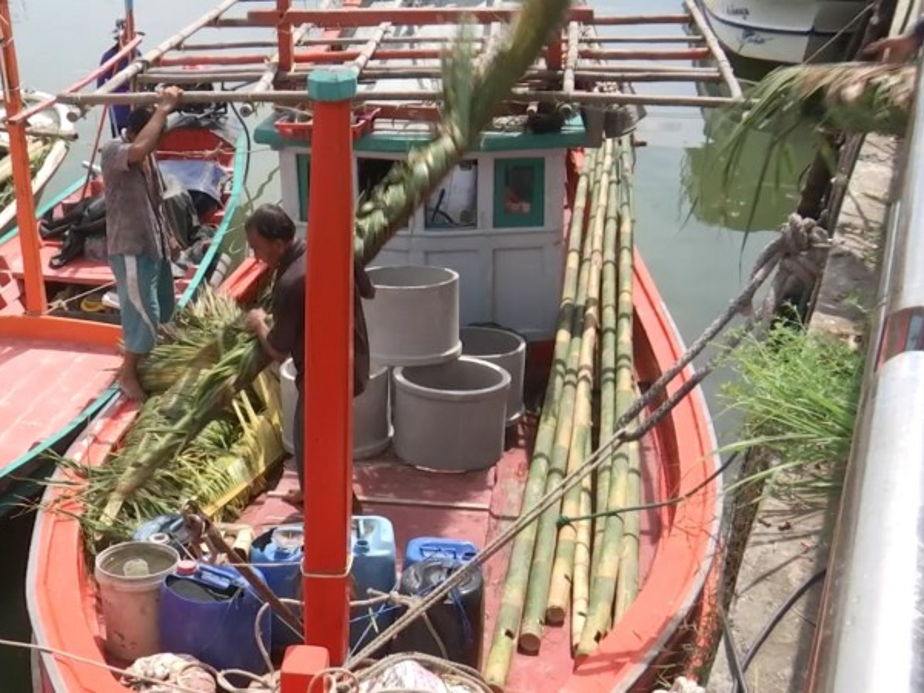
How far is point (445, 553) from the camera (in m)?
4.406
